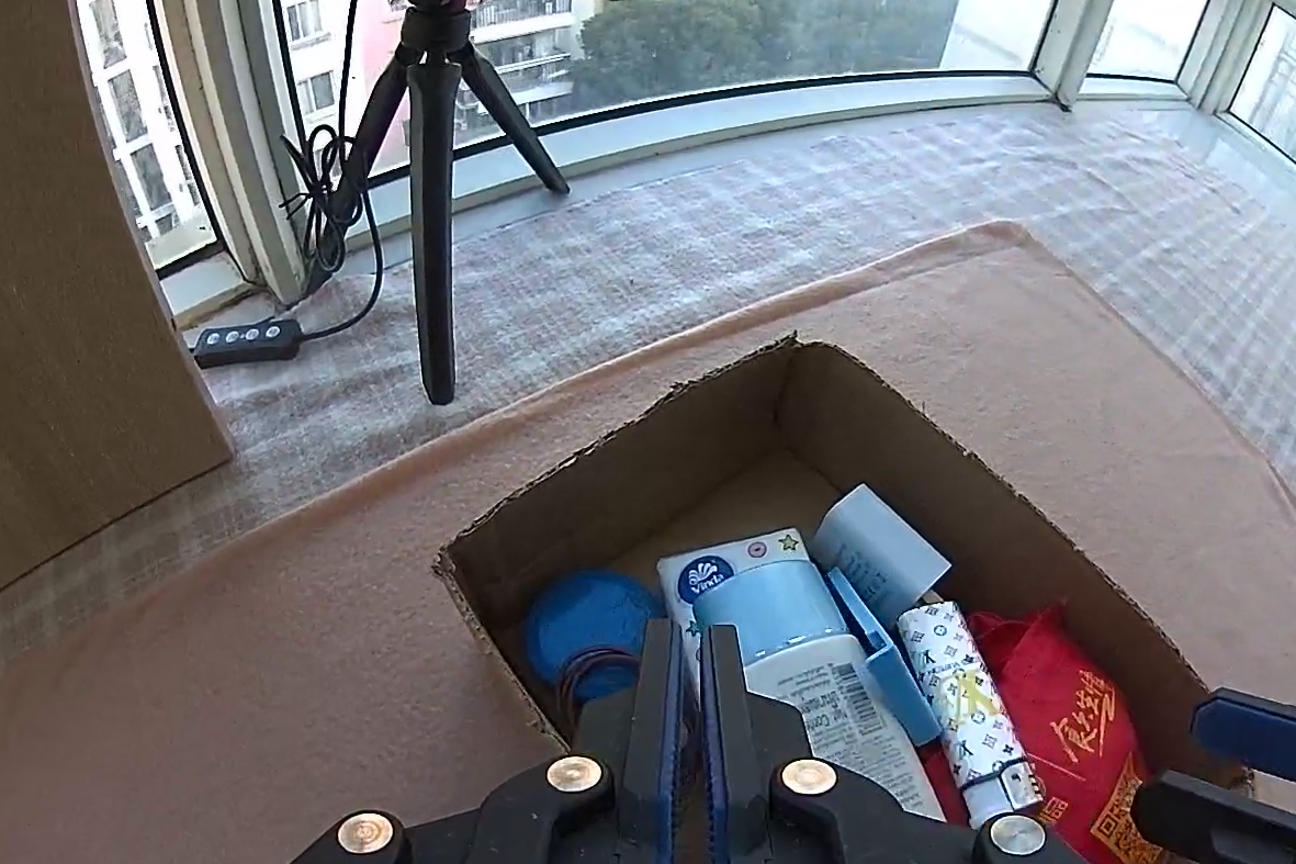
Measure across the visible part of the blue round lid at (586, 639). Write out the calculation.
Physical size ≈ 5.1 cm
Edges: (530, 668), (661, 601)
Size in pixels = √((661 - 530)² + (668 - 601)²) = 147 px
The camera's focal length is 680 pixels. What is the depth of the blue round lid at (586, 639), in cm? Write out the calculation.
Distance = focal length · physical size / size in pixels = 680 · 5.1 / 147 = 23.6 cm
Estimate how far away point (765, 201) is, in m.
0.439
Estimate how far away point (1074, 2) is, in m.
0.586
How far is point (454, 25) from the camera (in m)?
0.245
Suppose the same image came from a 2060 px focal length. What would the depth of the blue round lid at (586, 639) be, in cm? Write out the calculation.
Distance = focal length · physical size / size in pixels = 2060 · 5.1 / 147 = 71.5 cm
